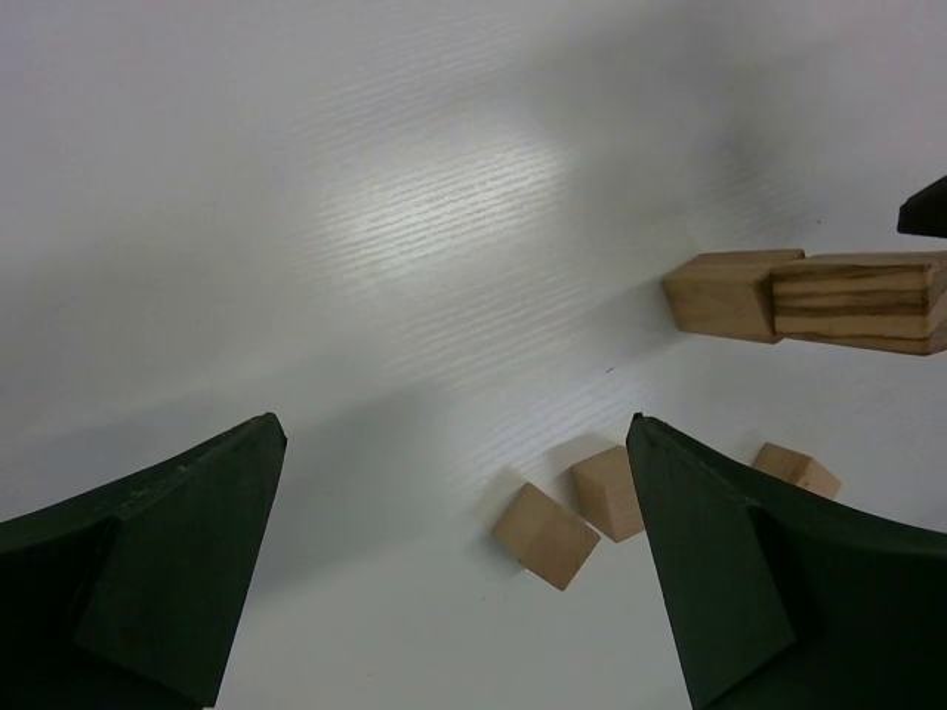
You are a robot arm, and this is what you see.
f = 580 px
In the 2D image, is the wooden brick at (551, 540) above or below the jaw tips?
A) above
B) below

B

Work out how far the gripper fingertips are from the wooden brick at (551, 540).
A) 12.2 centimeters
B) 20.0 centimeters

A

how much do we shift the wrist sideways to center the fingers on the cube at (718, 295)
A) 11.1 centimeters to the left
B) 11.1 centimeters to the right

B

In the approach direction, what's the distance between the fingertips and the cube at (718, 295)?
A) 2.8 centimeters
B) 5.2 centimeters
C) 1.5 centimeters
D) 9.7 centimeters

D

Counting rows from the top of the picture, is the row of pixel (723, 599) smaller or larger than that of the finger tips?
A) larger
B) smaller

A

